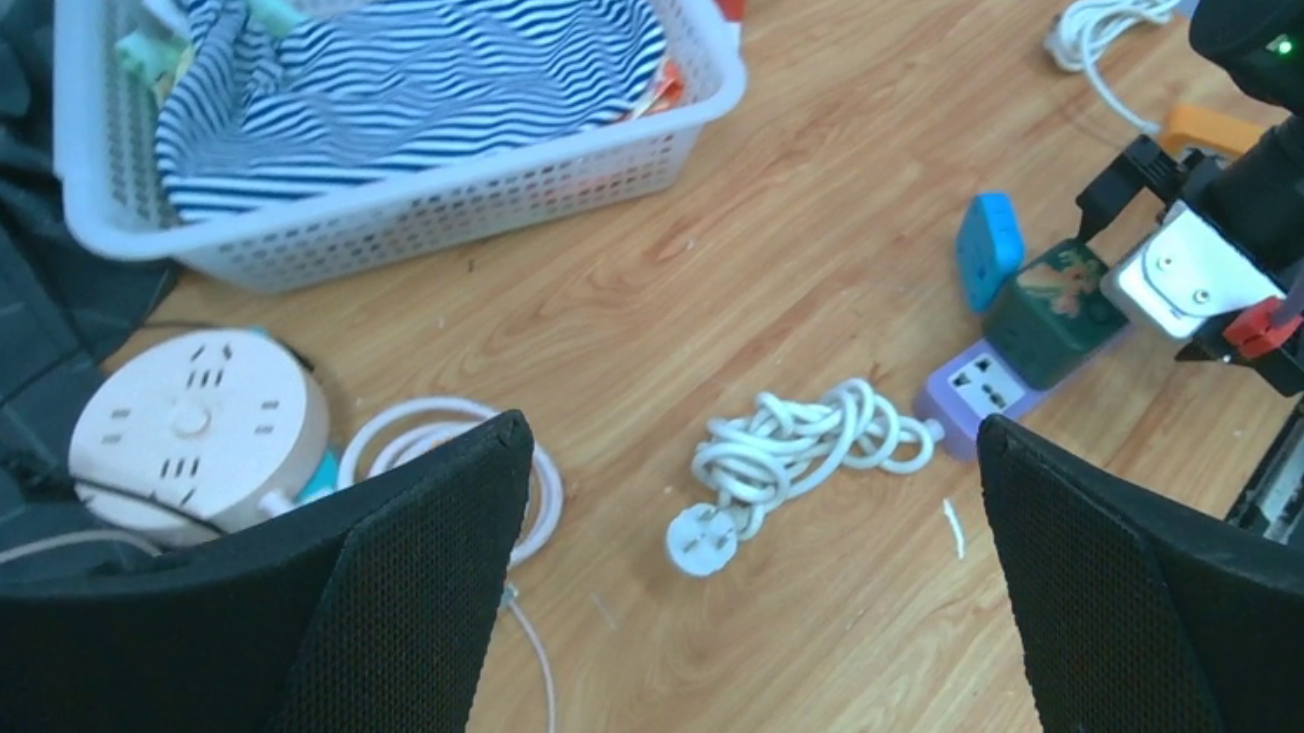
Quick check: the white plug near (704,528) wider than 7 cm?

no

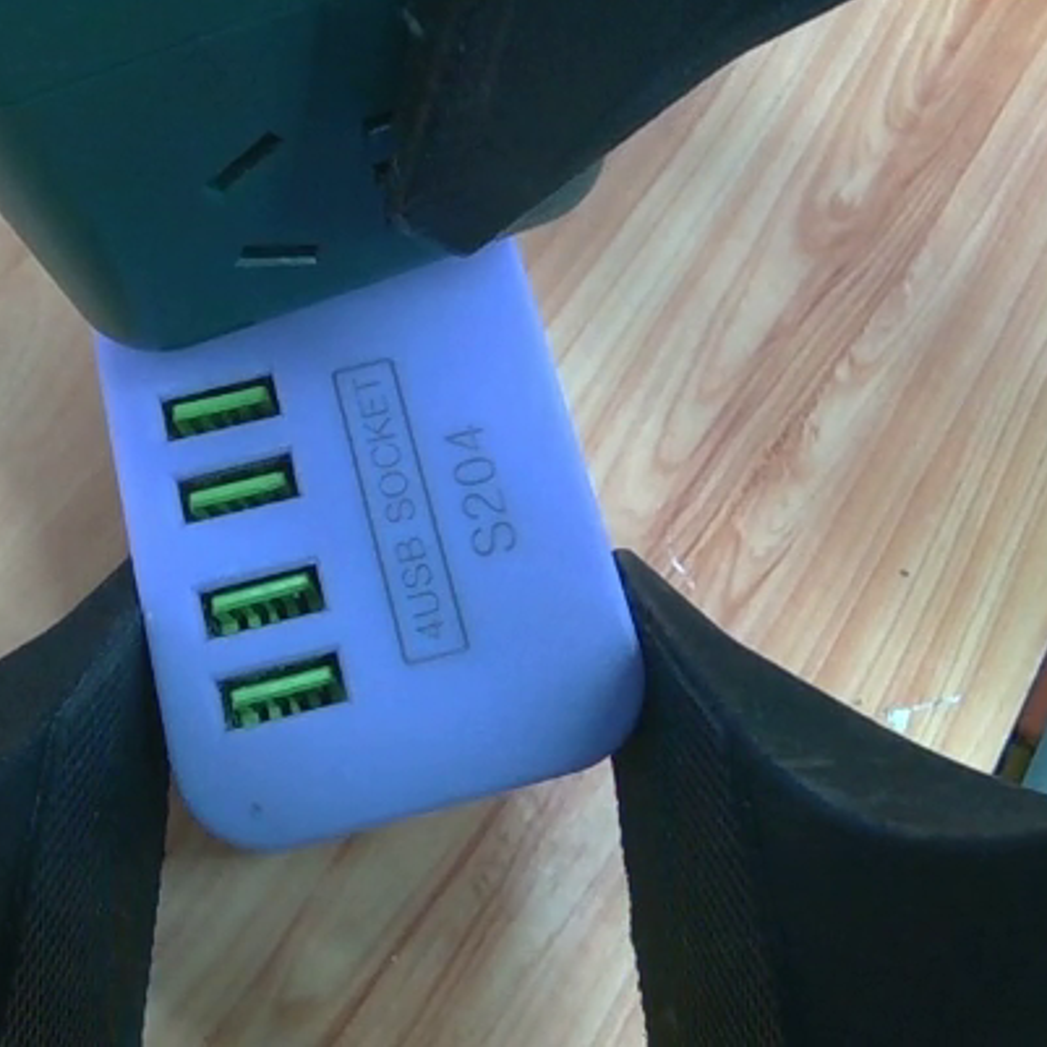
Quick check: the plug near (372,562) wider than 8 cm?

no

